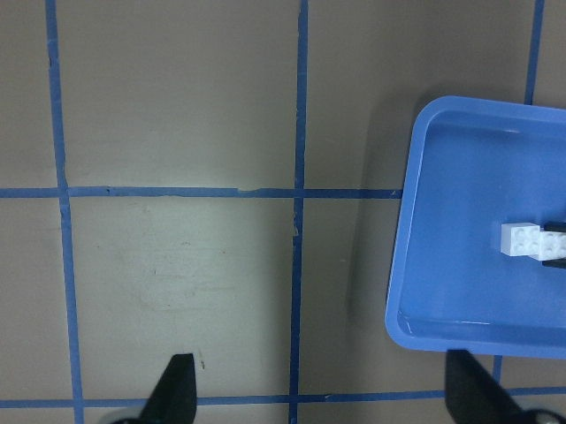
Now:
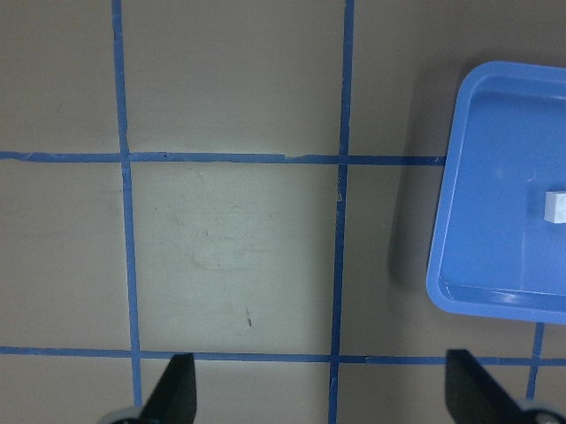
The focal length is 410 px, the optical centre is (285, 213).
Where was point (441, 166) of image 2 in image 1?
[398, 199]
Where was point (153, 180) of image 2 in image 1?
[95, 216]
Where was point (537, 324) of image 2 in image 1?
[495, 357]
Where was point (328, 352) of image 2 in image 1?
[286, 393]
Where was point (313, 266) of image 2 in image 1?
[269, 304]
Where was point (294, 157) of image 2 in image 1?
[247, 191]
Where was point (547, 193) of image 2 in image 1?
[503, 226]
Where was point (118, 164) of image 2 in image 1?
[56, 200]
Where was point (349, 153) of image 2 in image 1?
[305, 186]
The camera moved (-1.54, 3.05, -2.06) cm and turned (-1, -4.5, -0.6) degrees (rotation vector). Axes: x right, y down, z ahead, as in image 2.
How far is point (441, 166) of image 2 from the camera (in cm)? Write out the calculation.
In image 1: (398, 199)
Lens distortion: small
With the camera's turn undone = (398, 199) rotated by (1, 4.5, 0.6) degrees = (434, 193)
Shift in y = 193 - 166 = 27 px
Pixels from centre = 193 - 213 = -20 px
Depth = (focal length · move down - pixels from centre · move ahead) / shift = (410 · 3.05 - (-20) · (-2.06)) / 27 = (1250.5 - 41.2) / 27 = 1209.3 / 27 = 44.8 cm
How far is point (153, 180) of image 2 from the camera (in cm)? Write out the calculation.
In image 1: (95, 216)
Lens distortion: small
With the camera's turn undone = (95, 216) rotated by (1, 4.5, 0.6) degrees = (133, 207)
Shift in y = 207 - 180 = 27 px
Pixels from centre = 207 - 213 = -6 px
Depth = (focal length · move down - pixels from centre · move ahead) / shift = (410 · 3.05 - (-6) · (-2.06)) / 27 = (1250.5 - 12.36) / 27 = 1238.14 / 27 = 45.9 cm
